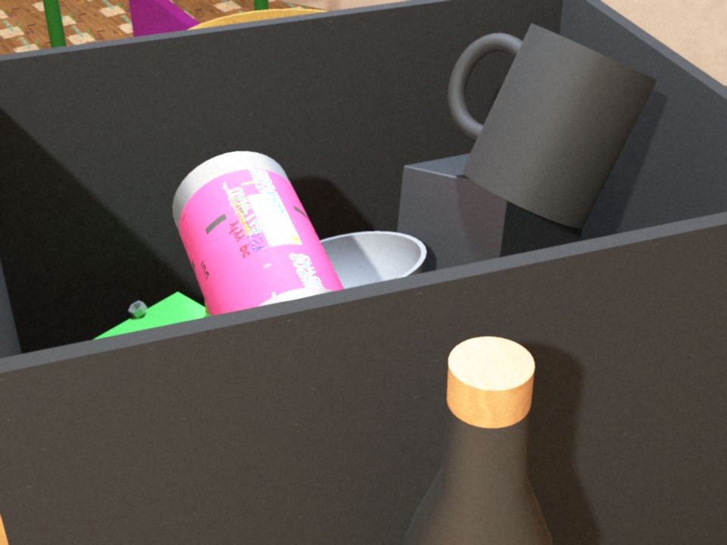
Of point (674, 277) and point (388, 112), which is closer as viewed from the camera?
point (674, 277)

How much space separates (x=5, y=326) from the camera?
1.983 feet

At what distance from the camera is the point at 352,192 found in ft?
2.53

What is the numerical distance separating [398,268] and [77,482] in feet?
0.92

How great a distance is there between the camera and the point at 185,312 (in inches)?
28.18

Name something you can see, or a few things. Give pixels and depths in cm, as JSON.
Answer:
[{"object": "nut", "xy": [137, 309], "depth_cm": 70.9}]

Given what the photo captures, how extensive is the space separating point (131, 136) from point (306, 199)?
0.13m

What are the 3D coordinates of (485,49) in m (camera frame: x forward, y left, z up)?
(0.622, -0.068, 0.123)

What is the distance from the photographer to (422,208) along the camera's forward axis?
671 millimetres

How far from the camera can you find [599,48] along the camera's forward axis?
0.71m

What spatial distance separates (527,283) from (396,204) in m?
0.33

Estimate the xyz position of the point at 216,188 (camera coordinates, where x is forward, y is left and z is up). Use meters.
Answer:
(0.593, 0.078, 0.044)

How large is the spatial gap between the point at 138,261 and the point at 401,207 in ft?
0.61

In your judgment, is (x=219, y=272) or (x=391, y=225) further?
(x=391, y=225)

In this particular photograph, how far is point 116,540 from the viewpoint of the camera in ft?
1.55

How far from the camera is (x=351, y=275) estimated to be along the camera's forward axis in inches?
27.24

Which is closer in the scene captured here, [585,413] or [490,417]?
[490,417]

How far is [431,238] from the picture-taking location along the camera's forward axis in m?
0.67
